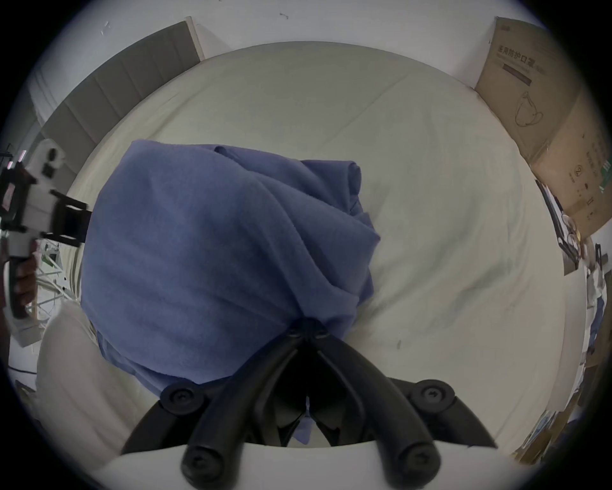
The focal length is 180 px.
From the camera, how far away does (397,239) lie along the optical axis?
0.116 metres

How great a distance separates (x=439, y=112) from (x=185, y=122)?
0.399 m

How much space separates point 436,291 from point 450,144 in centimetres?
18.8

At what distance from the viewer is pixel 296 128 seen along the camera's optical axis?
6.35 inches

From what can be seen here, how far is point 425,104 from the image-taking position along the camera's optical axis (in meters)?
0.192

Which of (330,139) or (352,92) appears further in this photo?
(352,92)

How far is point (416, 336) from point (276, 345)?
3.45 inches

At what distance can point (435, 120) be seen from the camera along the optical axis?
6.83 inches

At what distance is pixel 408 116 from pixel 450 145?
66mm

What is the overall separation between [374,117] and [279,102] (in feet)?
0.396

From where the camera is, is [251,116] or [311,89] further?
[311,89]

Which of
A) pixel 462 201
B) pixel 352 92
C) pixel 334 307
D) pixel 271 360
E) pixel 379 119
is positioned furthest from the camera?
pixel 352 92

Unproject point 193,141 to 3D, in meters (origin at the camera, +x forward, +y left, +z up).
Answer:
(0.170, 0.137, 0.126)

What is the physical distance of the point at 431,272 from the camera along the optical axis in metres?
0.107

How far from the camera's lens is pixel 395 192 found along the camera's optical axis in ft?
0.424

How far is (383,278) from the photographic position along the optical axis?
0.108m

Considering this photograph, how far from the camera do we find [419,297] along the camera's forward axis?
0.102 meters

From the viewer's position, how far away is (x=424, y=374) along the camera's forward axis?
0.084 meters

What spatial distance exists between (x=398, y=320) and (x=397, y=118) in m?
0.222

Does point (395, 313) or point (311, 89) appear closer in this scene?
point (395, 313)

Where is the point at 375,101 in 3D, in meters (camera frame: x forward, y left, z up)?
(0.184, -0.095, 0.194)

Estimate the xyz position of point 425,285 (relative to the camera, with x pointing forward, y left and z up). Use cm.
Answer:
(10.5, -8.2, -2.7)

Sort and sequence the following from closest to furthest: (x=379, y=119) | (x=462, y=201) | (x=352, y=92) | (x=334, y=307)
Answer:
(x=334, y=307) < (x=462, y=201) < (x=379, y=119) < (x=352, y=92)
